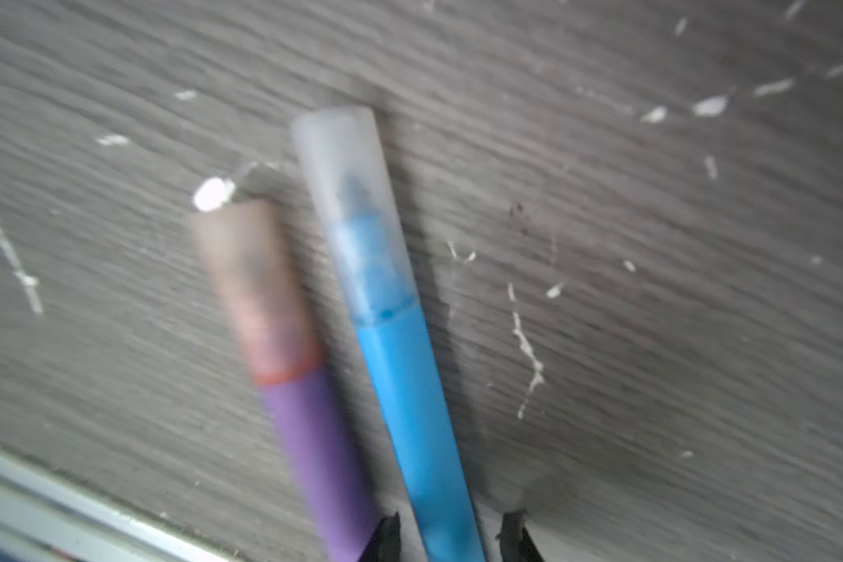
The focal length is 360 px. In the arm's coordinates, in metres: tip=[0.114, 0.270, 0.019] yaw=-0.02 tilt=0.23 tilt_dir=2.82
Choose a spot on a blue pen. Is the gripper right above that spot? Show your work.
Blue pen: at (336, 134)
Spot straight below the gripper: (449, 534)
Error right in the image ≈ -0.020 m
Error up in the image ≈ 0.087 m
Image right, in the arm's axes = (cos(yaw), sin(yaw)) = (cos(-0.02), sin(-0.02)) = (1.000, -0.020)
Image up, in the arm's axes = (-sin(yaw), cos(yaw)) = (0.020, 1.000)
Move = error right × image right + error up × image up = -0.020 × (1.000, -0.020) + 0.087 × (0.020, 1.000) = (-0.018, 0.087) m
Goal = tip + move = (0.114, 0.270) + (-0.018, 0.087) = (0.096, 0.357) m
Distance to move = √((-0.018)² + 0.087²) = 0.089 m
Lined up (within 0.02 m)? 0.089 ≥ 0.02, so no
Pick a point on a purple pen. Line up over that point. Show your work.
Purple pen: at (238, 238)
Spot straight below the gripper: (449, 534)
Error right in the image ≈ -0.049 m
Error up in the image ≈ 0.068 m
Image right, in the arm's axes = (cos(yaw), sin(yaw)) = (cos(-0.02), sin(-0.02)) = (1.000, -0.020)
Image up, in the arm's axes = (-sin(yaw), cos(yaw)) = (0.020, 1.000)
Move = error right × image right + error up × image up = -0.049 × (1.000, -0.020) + 0.068 × (0.020, 1.000) = (-0.048, 0.069) m
Goal = tip + move = (0.114, 0.270) + (-0.048, 0.069) = (0.066, 0.339) m
Distance to move = √((-0.048)² + 0.069²) = 0.084 m
Lined up before the move (within 0.02 m)? 0.084 ≥ 0.02, so no
